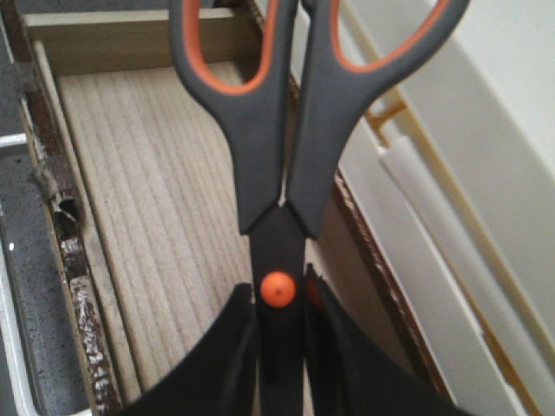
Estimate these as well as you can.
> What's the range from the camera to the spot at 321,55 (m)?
~0.097 metres
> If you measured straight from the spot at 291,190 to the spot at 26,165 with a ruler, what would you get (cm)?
~37.3 centimetres
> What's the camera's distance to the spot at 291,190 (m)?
~0.105 metres
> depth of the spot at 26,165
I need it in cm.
~39.5 centimetres
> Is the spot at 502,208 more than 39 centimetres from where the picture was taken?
No
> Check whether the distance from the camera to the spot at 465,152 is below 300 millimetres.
Yes
